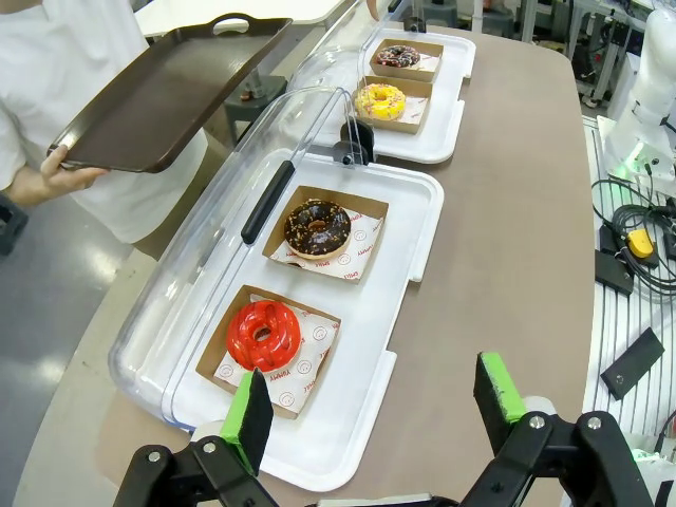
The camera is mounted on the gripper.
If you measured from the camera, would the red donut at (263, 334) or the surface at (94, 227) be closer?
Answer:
red donut at (263, 334)
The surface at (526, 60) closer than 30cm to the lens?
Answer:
nope
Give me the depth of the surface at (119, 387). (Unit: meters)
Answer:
0.300
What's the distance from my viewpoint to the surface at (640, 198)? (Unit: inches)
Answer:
27.1
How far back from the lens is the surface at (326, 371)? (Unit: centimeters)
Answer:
44.4
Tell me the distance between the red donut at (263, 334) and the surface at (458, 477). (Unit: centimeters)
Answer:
28.8
